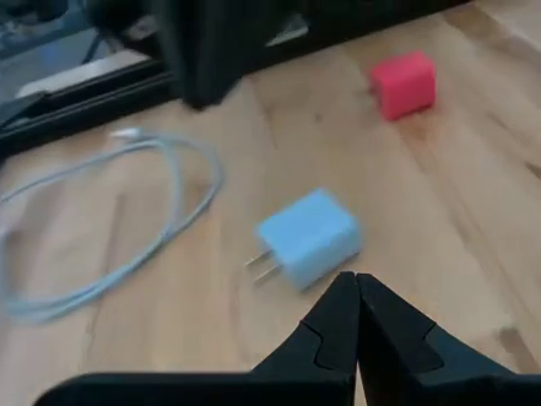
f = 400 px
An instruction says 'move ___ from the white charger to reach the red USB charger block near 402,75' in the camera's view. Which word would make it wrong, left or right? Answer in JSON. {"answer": "left"}
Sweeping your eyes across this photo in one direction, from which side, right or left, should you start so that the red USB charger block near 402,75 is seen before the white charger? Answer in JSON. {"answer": "right"}
